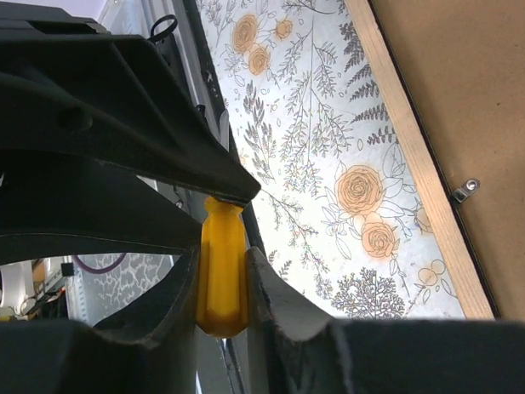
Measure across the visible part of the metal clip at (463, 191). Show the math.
Real size ≈ 1.7 cm
Edge pixels: (454, 199), (478, 181)
Size in pixels = √((478 - 454)² + (199 - 181)²) = 30 px
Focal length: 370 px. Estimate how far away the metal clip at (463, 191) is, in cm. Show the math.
Depth = focal length × real size / size in pixels = 370 × 1.7 / 30 = 21.0 cm
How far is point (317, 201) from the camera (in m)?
0.318
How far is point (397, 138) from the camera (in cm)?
26.6
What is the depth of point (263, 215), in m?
0.368
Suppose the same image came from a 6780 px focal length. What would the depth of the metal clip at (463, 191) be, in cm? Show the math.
Depth = focal length × real size / size in pixels = 6780 × 1.7 / 30 = 384.2 cm
